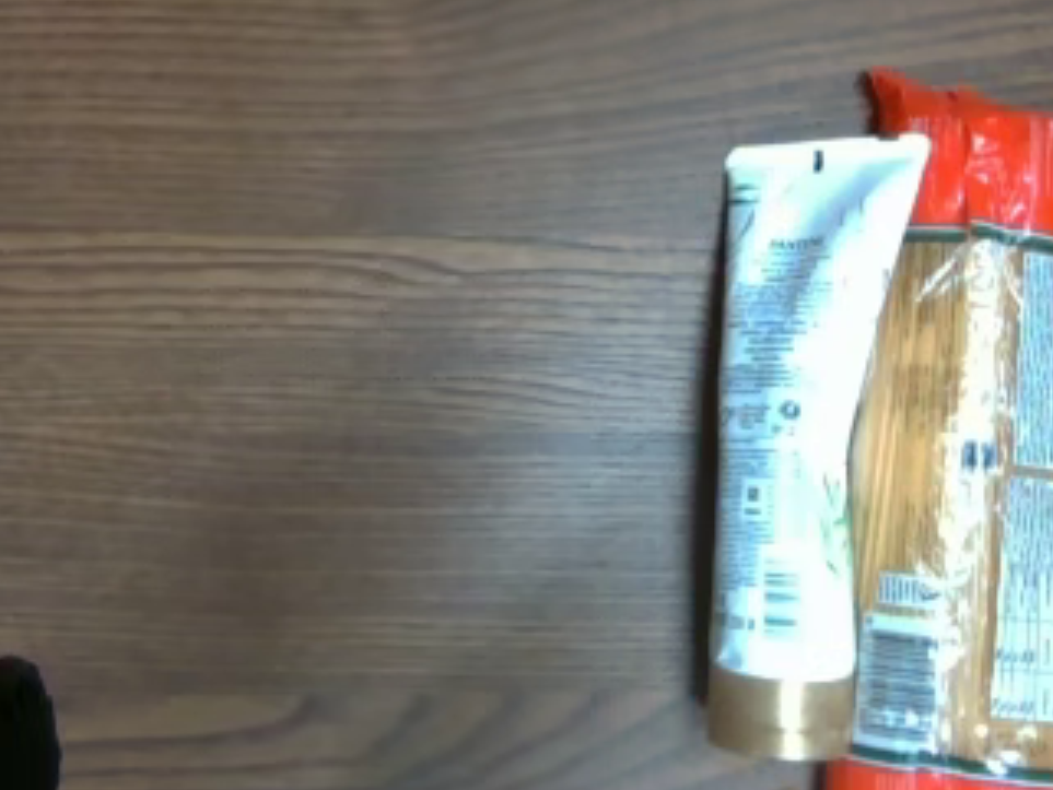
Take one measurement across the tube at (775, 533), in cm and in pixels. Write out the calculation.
Physical size ≈ 20.8 cm
Edge pixels: (747, 751), (828, 143)
Size in the image = √((828 - 747)² + (751 - 143)²) = 613 px
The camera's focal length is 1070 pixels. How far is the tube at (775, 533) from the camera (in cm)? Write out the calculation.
Depth = focal length × physical size / size in the image = 1070 × 20.8 / 613 = 36.3 cm
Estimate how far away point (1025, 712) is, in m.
0.35
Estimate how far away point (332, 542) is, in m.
0.38
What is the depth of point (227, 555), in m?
0.37
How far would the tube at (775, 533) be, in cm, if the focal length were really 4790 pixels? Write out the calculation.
Depth = focal length × physical size / size in the image = 4790 × 20.8 / 613 = 162.5 cm
